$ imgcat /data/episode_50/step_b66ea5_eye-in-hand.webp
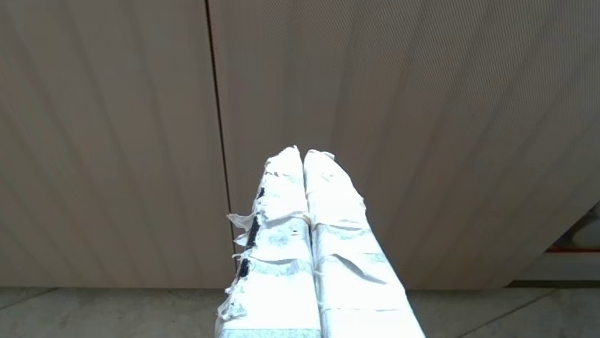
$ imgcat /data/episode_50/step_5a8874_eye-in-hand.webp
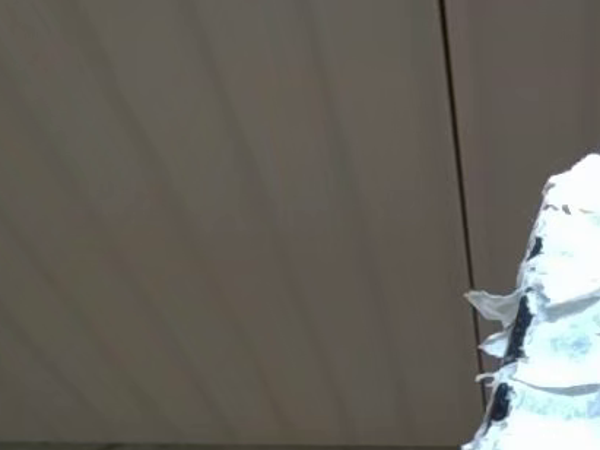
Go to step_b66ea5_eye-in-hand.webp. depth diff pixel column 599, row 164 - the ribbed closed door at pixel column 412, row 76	11.2 cm
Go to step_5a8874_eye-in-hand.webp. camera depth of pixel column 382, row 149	43.6 cm
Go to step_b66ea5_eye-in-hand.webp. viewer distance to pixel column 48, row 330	70.4 cm
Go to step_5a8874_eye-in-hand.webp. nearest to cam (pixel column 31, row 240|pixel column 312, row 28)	pixel column 312, row 28
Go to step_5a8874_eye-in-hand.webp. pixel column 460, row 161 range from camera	43.6 cm
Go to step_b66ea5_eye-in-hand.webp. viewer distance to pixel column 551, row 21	34.0 cm
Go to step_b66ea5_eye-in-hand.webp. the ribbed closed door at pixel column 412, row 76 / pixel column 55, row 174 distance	35.4 cm
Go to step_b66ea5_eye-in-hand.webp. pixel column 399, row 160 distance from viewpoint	46.1 cm
